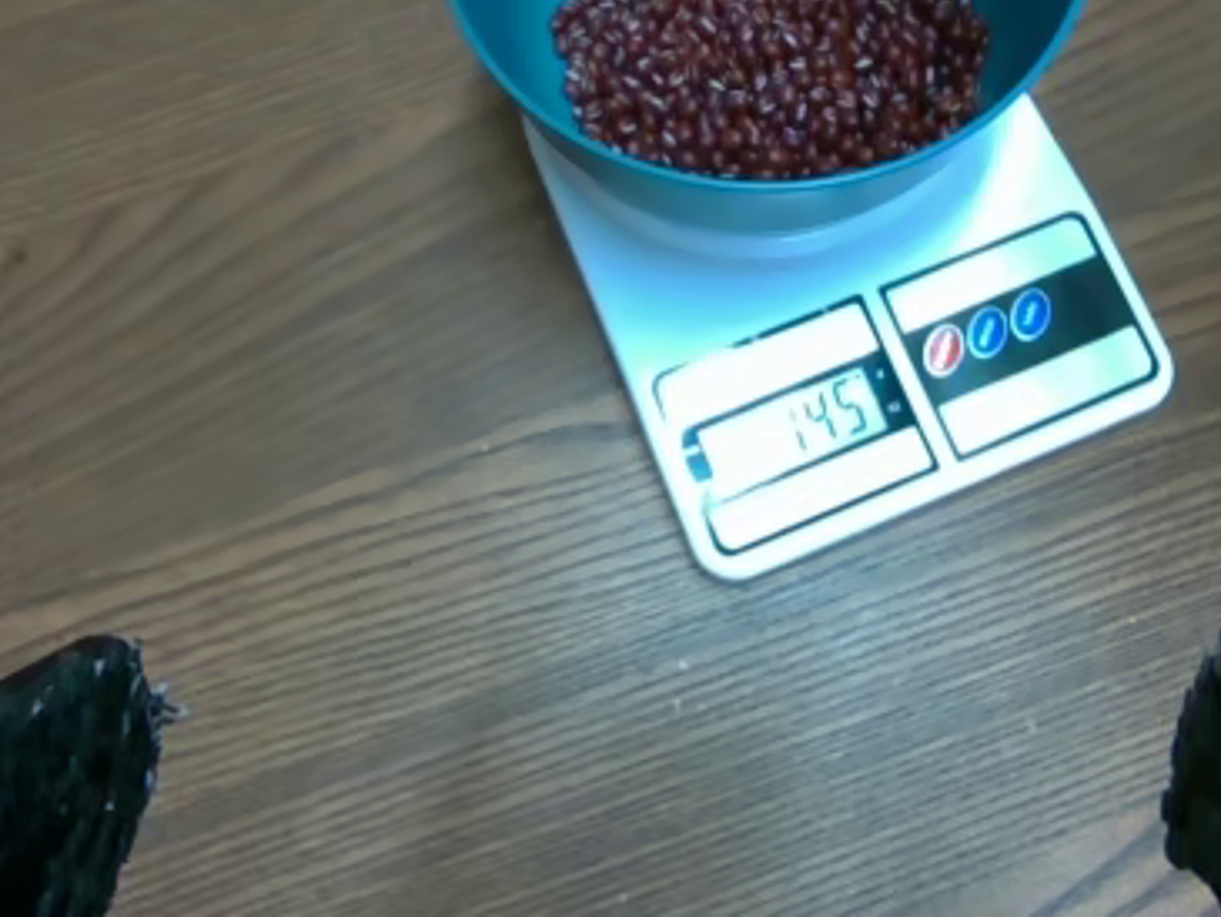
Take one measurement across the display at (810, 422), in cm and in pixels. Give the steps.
Physical size ~ 5.2 cm
Edges: (710, 465), (873, 396)
Size in pixels = sqrt((873 - 710)**2 + (465 - 396)**2) = 177 px
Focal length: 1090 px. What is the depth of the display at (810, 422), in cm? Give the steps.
Distance = focal length * physical size / size in pixels = 1090 * 5.2 / 177 = 32.0 cm
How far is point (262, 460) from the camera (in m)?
0.334
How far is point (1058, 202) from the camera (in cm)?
33.2
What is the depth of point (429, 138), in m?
0.373
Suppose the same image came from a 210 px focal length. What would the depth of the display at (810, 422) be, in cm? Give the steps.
Distance = focal length * physical size / size in pixels = 210 * 5.2 / 177 = 6.2 cm
